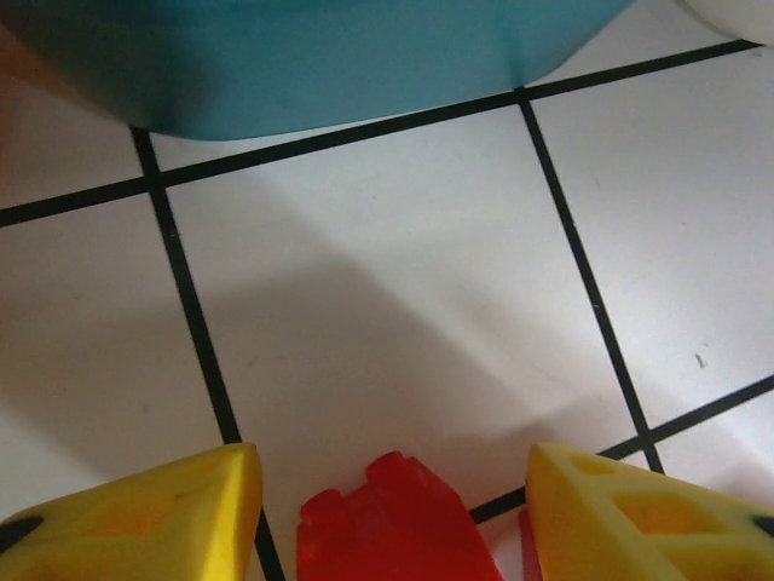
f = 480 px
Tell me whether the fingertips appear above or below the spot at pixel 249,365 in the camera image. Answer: Below
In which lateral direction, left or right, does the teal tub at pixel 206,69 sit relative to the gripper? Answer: Left
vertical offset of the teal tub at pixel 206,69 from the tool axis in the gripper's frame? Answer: 71 millimeters up
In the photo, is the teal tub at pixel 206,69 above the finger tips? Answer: Yes
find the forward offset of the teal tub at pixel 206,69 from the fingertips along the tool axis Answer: About 13 millimeters
